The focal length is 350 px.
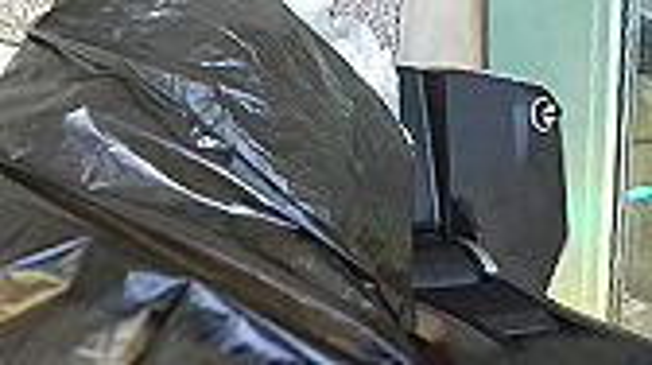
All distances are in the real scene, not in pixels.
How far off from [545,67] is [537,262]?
0.396m

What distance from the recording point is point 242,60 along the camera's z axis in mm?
168

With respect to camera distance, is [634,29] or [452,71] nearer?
[452,71]

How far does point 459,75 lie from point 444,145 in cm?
10.7

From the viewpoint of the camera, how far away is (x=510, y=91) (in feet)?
1.748

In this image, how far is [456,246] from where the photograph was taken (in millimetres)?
423

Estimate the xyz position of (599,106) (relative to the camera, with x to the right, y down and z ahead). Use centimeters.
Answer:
(53.9, -14.8, 69.0)

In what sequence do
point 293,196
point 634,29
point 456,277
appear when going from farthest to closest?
point 634,29
point 456,277
point 293,196

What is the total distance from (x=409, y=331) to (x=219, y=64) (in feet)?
0.525

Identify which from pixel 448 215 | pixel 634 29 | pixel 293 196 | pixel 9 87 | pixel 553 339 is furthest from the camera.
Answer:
pixel 634 29

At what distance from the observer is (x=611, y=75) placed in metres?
0.672

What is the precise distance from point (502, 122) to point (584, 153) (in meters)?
0.328

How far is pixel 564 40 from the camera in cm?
67.8

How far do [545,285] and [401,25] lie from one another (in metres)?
0.589

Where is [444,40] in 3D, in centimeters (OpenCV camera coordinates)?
(27.8, -33.2, 82.3)

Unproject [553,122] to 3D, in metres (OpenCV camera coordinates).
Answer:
(0.356, -0.094, 0.550)

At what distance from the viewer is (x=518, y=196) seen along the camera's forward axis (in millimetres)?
531

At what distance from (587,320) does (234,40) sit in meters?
0.316

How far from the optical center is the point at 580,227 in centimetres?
73.7

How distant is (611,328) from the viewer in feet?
0.818

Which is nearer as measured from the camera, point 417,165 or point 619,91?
point 417,165

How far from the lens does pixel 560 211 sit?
22.11 inches

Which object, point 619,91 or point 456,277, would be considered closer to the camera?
point 456,277
